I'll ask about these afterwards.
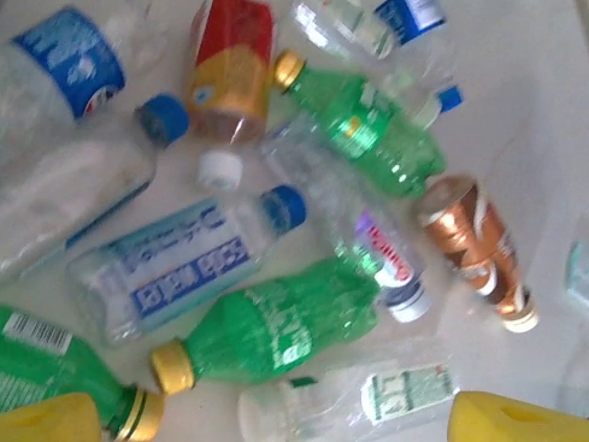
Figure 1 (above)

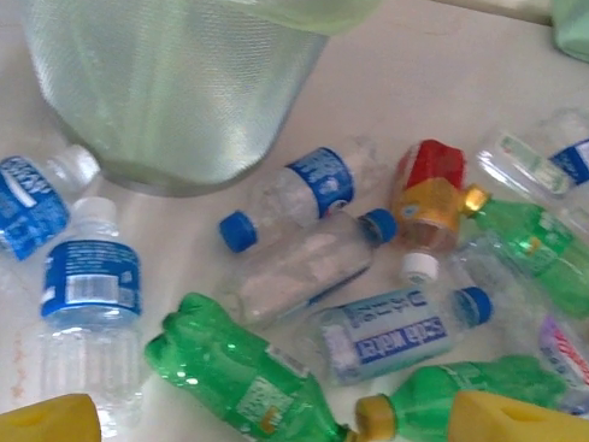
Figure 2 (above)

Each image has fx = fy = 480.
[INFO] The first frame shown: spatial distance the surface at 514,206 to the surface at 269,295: 35.1 centimetres
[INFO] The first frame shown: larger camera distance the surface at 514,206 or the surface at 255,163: The surface at 514,206
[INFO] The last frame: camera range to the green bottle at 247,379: 28.9 centimetres
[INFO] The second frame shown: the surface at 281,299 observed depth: 33.8 centimetres
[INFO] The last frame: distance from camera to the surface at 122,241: 36.8 centimetres
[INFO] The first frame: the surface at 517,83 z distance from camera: 58.1 centimetres
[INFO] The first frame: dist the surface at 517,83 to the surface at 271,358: 47.6 centimetres
